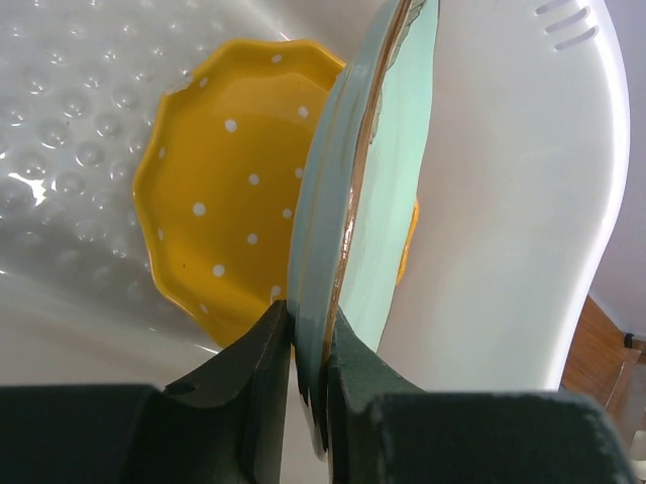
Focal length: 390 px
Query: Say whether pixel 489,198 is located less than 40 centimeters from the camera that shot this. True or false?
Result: True
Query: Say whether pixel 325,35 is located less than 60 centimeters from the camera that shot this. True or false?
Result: True
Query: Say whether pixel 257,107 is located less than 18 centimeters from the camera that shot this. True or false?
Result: False
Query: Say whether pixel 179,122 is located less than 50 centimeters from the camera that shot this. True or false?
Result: True
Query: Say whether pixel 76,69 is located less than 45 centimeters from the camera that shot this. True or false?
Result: True
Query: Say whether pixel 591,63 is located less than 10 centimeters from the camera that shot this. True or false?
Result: False
